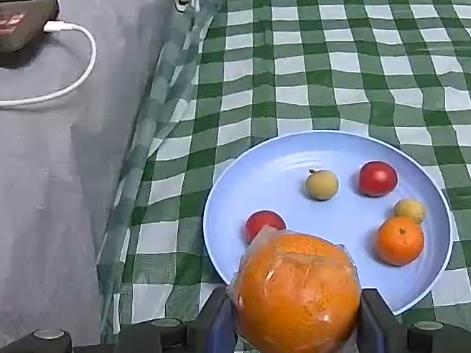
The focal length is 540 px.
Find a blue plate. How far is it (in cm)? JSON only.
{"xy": [268, 176], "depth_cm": 47.0}
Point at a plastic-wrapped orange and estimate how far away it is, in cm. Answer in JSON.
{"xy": [296, 286], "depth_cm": 13.1}
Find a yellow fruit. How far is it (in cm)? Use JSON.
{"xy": [411, 208], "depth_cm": 43.0}
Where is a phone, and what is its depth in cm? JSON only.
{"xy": [0, 34], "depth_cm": 34.6}
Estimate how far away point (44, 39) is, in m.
0.370
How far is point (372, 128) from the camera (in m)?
0.524
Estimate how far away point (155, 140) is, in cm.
49.1
